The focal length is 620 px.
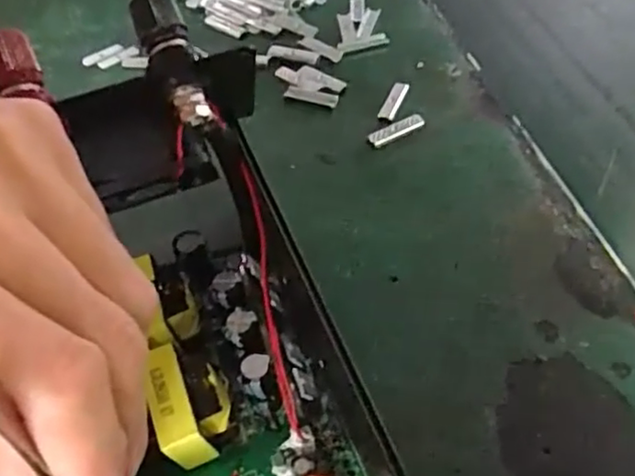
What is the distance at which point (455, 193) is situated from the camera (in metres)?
0.293

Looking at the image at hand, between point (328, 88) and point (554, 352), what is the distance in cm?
18.5

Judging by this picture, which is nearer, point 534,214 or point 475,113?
point 534,214

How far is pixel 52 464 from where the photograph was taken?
12.5cm

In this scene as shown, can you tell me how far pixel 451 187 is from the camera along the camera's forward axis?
0.972ft

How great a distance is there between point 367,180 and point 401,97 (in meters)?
0.060

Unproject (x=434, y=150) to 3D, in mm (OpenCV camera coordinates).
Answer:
(59, -44, 312)

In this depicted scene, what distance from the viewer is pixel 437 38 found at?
372 millimetres

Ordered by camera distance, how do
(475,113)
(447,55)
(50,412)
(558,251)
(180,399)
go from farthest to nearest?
1. (447,55)
2. (475,113)
3. (558,251)
4. (180,399)
5. (50,412)

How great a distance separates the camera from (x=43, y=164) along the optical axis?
14.9 cm

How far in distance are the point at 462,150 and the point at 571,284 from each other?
0.293 feet

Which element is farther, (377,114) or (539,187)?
(377,114)

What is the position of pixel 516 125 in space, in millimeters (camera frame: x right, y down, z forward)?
(105, -59, 325)

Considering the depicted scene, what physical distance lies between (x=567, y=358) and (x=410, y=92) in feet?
0.541

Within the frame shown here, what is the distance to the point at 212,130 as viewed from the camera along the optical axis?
0.220 m

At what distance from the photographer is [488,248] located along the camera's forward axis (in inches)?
10.74

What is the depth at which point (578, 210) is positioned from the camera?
286mm

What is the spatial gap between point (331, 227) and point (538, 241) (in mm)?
92

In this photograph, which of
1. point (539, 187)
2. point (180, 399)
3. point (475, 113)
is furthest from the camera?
point (475, 113)

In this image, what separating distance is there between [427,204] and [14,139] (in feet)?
0.627

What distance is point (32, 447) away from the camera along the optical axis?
0.123m

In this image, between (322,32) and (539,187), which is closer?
(539,187)

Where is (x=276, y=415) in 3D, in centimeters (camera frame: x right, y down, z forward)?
(-1.5, 6.4, 22.3)
